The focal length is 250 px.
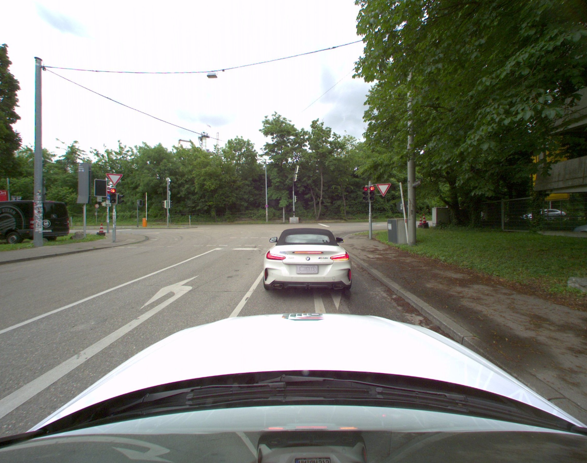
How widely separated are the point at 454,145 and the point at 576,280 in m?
3.24

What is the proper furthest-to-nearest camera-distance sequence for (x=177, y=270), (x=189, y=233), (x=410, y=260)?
1. (x=189, y=233)
2. (x=410, y=260)
3. (x=177, y=270)

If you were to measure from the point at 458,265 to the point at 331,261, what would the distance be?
4377 mm

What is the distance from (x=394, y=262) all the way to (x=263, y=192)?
36.0m

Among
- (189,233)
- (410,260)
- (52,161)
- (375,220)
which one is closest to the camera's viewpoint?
(410,260)

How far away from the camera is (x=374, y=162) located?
1577 cm

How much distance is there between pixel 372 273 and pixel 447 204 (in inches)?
598

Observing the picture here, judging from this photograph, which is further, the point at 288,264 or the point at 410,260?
the point at 410,260

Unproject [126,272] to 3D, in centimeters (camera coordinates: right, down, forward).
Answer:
(-470, 114, 723)

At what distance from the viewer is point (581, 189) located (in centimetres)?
1030

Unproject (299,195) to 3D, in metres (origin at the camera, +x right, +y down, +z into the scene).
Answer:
(1.11, -6.35, 43.71)

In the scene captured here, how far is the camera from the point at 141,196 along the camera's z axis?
39668 millimetres

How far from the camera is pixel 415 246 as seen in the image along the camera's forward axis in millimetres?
10478

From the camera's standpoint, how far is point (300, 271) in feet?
15.6

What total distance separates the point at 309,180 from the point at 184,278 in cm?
3377

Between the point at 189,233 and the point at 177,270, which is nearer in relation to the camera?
the point at 177,270

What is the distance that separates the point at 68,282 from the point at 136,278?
1.51 m

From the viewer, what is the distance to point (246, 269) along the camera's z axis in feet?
24.8

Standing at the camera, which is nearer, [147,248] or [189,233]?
[147,248]

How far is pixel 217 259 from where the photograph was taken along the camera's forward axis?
363 inches

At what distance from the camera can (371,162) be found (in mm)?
16281

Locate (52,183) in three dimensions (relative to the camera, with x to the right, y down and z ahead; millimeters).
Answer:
(-44562, -8863, 46753)

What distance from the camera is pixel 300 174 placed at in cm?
3924
